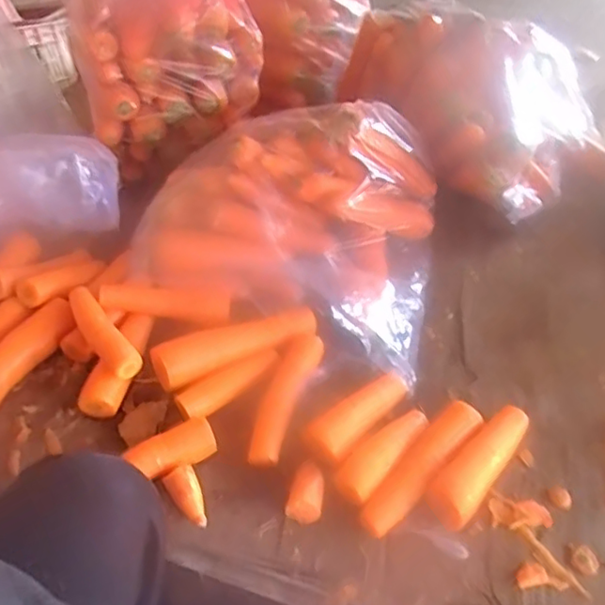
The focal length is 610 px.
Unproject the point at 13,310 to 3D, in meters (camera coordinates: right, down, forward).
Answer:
(-0.338, 0.009, 0.717)

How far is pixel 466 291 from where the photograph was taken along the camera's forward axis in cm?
78.9

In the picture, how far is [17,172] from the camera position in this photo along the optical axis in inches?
28.43

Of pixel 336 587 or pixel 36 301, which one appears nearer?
pixel 336 587

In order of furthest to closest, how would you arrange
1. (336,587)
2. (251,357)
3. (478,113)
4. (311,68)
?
(311,68), (478,113), (251,357), (336,587)

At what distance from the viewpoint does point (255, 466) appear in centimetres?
60.5

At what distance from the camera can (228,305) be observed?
0.740 metres

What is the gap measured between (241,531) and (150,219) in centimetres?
38.9

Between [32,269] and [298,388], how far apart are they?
0.362 meters

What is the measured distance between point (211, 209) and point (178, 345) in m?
0.176

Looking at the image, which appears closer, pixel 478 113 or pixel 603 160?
pixel 478 113

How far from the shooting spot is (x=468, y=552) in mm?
542

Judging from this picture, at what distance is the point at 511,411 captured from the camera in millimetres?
631

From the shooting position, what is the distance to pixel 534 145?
0.780 m

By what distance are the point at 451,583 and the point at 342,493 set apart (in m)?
0.120

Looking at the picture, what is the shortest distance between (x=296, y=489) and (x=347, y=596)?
102mm

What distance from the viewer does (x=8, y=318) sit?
2.319 feet

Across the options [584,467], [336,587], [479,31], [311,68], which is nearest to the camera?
[336,587]

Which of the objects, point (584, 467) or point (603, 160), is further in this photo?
point (603, 160)

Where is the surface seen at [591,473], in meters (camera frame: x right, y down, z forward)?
(0.287, 0.169, 0.610)

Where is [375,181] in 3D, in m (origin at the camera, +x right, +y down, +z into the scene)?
(0.089, -0.148, 0.750)

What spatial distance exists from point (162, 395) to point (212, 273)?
16.0 cm

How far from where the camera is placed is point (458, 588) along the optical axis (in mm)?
529
